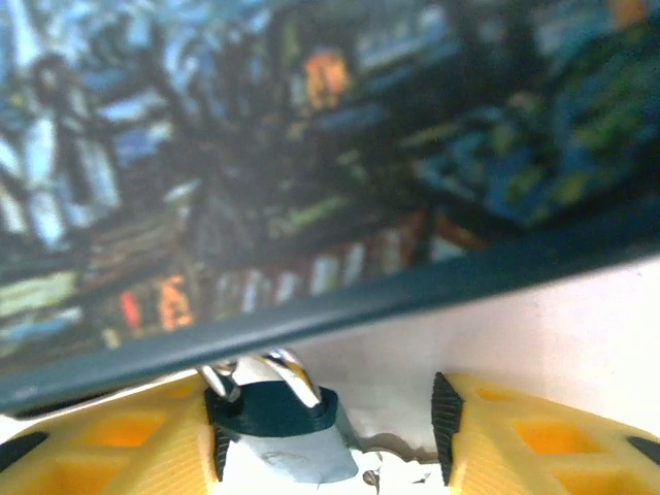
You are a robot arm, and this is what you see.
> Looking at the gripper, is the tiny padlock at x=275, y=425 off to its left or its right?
Left.
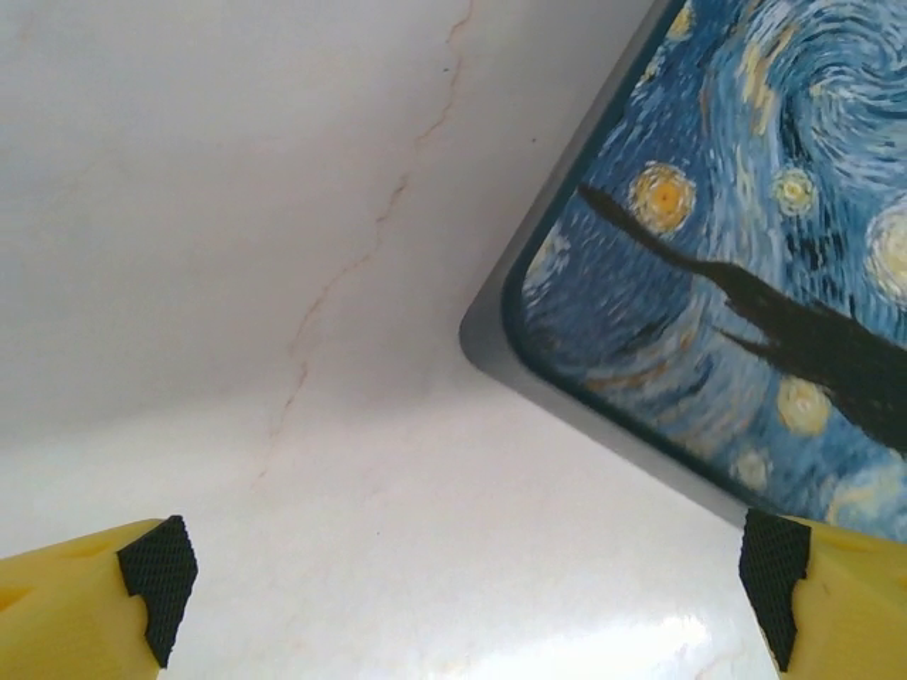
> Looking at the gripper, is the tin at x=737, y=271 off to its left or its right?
Right.
